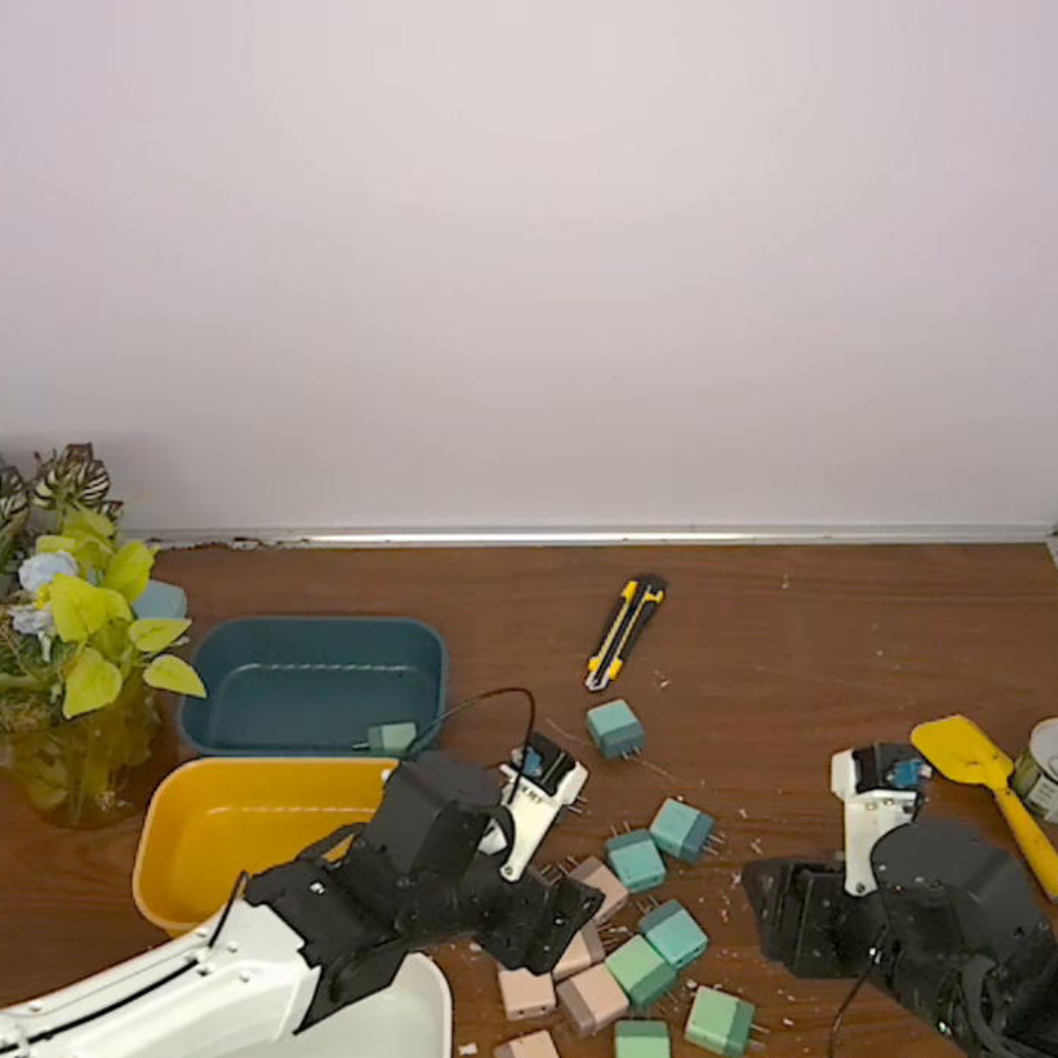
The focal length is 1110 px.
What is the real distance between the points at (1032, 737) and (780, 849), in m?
0.245
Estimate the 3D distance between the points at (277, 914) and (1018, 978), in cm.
37.8
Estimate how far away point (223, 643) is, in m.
1.077
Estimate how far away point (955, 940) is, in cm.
55.6
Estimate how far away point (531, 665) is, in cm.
111.7
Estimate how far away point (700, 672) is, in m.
1.117
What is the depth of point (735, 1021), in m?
0.864
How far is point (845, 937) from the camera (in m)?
0.663
